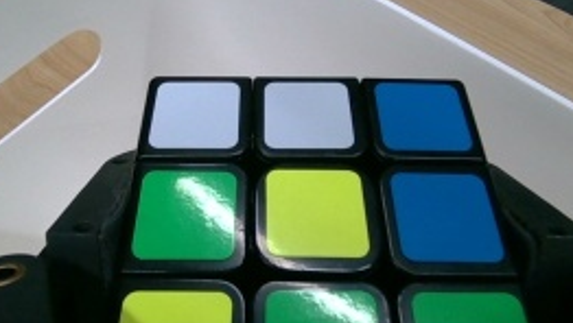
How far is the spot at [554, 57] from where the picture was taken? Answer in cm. 34 cm
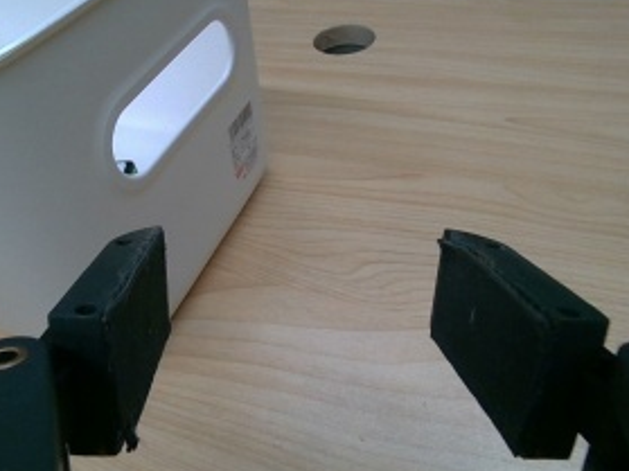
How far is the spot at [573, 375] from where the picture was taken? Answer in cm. 7 cm
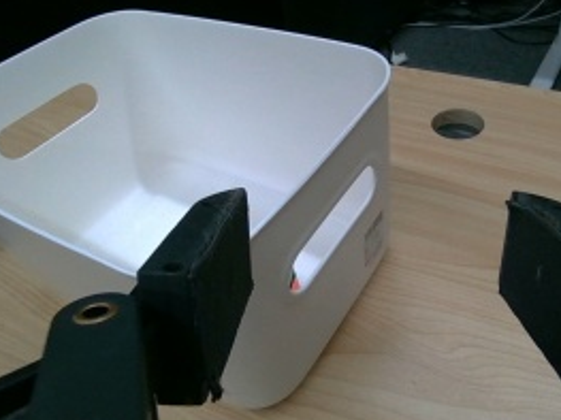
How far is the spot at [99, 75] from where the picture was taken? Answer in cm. 39 cm
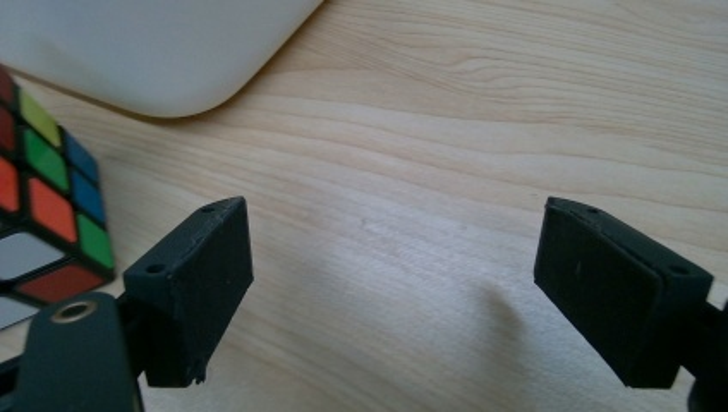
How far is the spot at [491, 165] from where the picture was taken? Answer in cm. 14 cm
